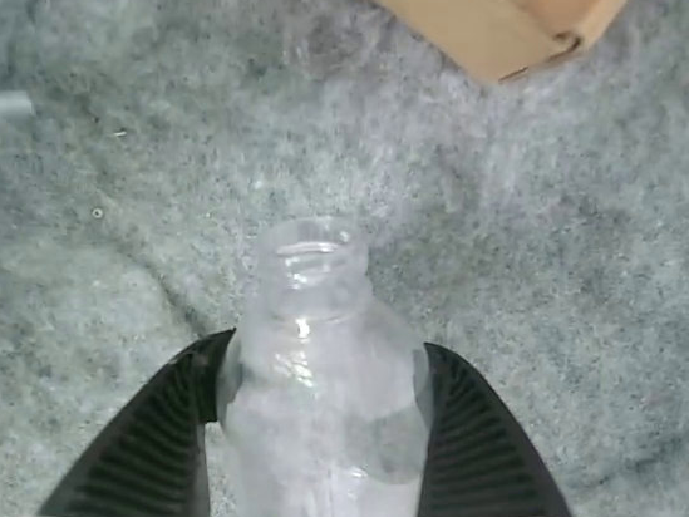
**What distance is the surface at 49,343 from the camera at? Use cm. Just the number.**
17.1

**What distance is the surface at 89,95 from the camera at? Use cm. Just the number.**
16.0

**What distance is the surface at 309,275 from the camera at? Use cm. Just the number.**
12.1

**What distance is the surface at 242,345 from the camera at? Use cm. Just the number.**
12.2

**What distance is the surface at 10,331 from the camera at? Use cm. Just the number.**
17.0

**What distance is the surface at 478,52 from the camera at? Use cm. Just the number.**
14.3

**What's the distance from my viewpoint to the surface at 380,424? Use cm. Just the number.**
11.8

